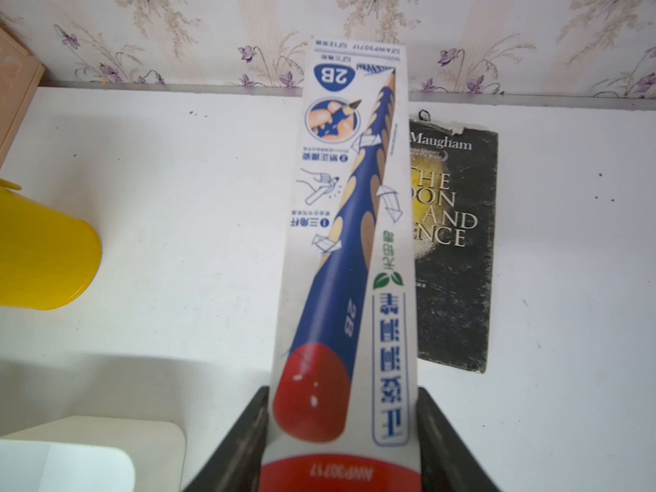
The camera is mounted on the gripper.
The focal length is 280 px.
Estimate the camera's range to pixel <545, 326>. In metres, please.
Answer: 0.244 metres.
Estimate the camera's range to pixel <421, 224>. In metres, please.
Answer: 0.255 metres.
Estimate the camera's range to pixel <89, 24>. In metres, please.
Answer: 0.326 metres.
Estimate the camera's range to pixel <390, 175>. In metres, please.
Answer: 0.111 metres.
